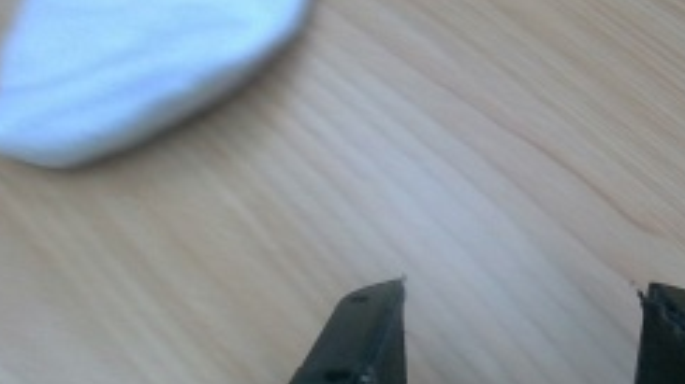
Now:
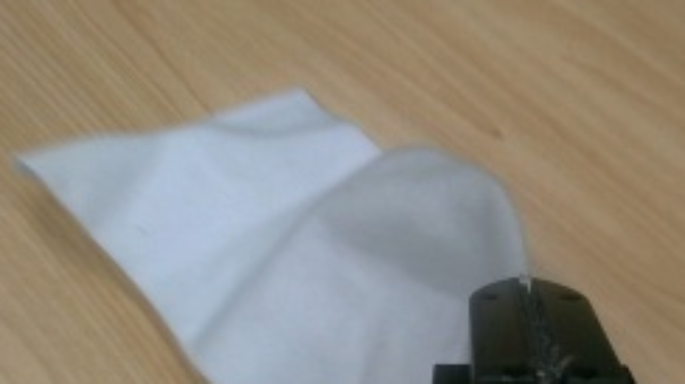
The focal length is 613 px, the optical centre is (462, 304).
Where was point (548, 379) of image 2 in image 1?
on the gripper
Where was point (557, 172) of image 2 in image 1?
out of view
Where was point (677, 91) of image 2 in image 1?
out of view
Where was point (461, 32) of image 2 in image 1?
out of view
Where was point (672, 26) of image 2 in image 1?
out of view
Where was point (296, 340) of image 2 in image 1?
out of view
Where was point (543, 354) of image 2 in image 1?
on the gripper
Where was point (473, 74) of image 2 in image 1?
out of view
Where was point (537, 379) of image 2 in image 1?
on the gripper
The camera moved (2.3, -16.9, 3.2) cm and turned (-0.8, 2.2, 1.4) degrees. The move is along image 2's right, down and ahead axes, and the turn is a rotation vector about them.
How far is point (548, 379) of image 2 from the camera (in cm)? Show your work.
Match in image 1: it moves with the camera, so can't triangulate
Depth by eye ≈ 7.8 cm
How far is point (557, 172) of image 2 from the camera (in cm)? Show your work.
Match in image 1: out of view, so can't triangulate
Depth by eye ≈ 21.6 cm
